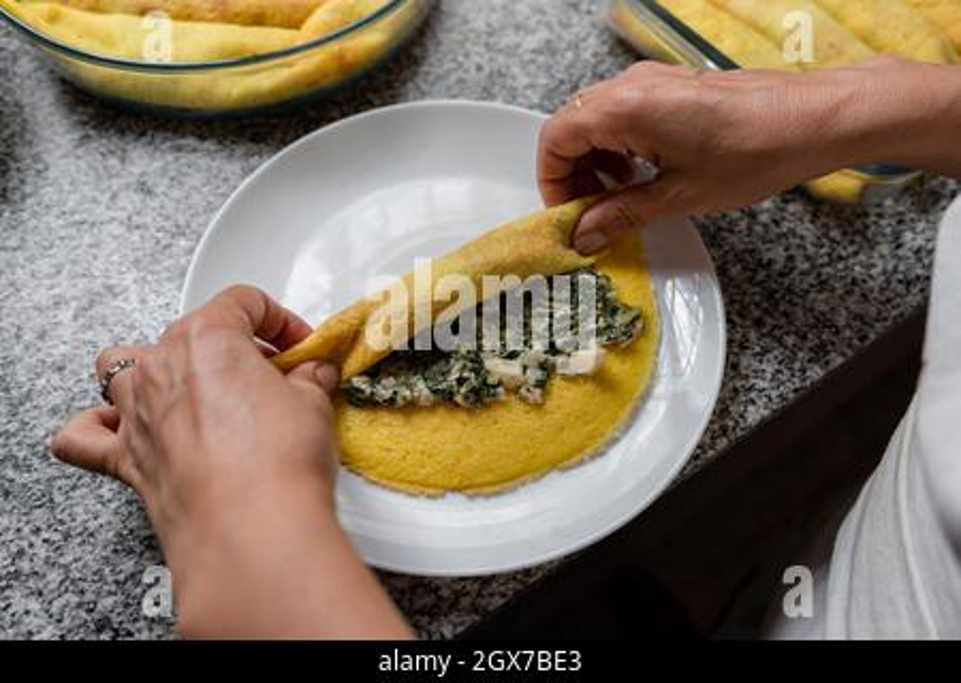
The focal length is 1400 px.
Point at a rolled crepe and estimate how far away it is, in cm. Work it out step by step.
Position in the image: (470, 259)
Edges: (282, 370), (594, 199)
Size in pixels = sqrt((594 - 282)^2 + (370 - 199)^2) = 356 px
Actual size: about 17.2 cm
Distance = focal length * actual size / size in pixels = 1400 * 17.2 / 356 = 67.6 cm
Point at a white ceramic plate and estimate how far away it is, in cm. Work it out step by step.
Position in the image: (434, 214)
Edges: (302, 141), (639, 509)
Size in pixels = sqrt((639 - 302)^2 + (509 - 141)^2) = 499 px
Actual size: about 24.8 cm
Distance = focal length * actual size / size in pixels = 1400 * 24.8 / 499 = 69.6 cm
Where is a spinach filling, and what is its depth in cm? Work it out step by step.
Position in the image: (507, 353)
Edges: (351, 402), (639, 310)
Size in pixels = sqrt((639 - 351)^2 + (402 - 310)^2) = 302 px
Actual size: about 14.3 cm
Distance = focal length * actual size / size in pixels = 1400 * 14.3 / 302 = 66.3 cm
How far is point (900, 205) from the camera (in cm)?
74.3
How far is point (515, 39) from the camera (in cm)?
79.0
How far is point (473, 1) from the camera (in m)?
0.801
